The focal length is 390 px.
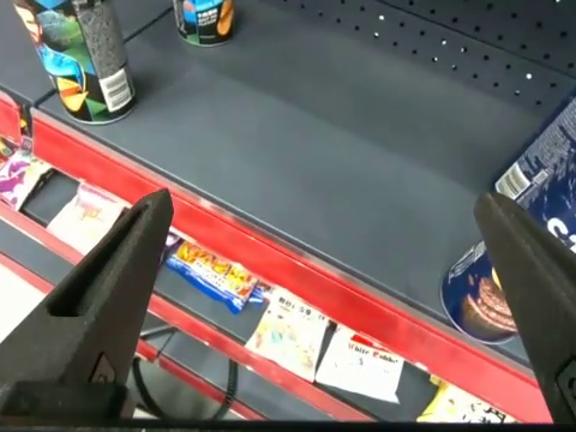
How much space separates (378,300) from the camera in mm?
306

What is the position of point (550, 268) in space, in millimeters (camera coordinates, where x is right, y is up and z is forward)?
(61, -12, 92)

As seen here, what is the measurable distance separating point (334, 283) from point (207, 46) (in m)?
0.311

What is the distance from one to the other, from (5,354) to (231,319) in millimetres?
651

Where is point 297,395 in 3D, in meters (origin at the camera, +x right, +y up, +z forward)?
(0.016, -0.308, 0.676)

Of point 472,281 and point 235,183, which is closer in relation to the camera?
point 472,281

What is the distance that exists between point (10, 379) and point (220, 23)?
0.438 m

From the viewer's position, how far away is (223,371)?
1.026 metres

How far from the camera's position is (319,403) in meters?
0.669

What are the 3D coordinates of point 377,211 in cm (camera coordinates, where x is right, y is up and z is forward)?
(7.9, 0.3, 34.9)

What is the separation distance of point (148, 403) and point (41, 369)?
3.675 ft

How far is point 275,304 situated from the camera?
69.7 centimetres

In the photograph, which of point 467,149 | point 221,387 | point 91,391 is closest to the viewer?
point 91,391

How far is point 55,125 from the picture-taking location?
36.4cm

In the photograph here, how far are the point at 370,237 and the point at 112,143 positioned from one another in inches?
9.69

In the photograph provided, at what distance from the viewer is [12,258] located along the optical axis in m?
1.132

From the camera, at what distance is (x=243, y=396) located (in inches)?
39.34

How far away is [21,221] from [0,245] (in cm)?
47.2

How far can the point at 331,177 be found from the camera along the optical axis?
0.366 m

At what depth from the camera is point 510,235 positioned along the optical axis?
0.106 m

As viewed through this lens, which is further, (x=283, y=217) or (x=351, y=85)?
(x=351, y=85)

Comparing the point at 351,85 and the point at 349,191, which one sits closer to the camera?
the point at 349,191

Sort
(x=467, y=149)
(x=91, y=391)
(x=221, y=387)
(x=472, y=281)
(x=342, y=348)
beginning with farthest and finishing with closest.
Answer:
(x=221, y=387) → (x=342, y=348) → (x=467, y=149) → (x=472, y=281) → (x=91, y=391)
